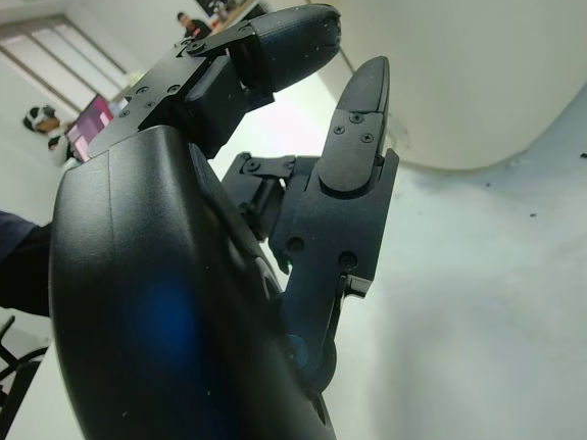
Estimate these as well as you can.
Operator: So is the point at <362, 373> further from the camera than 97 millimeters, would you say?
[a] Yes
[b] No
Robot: a
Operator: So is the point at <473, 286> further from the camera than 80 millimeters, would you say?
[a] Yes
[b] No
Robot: a
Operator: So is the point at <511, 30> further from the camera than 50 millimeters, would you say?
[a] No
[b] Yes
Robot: b
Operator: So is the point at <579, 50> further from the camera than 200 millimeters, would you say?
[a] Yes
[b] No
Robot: b
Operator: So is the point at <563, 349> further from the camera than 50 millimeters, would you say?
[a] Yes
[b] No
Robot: a
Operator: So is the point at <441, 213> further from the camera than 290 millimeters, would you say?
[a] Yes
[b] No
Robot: b
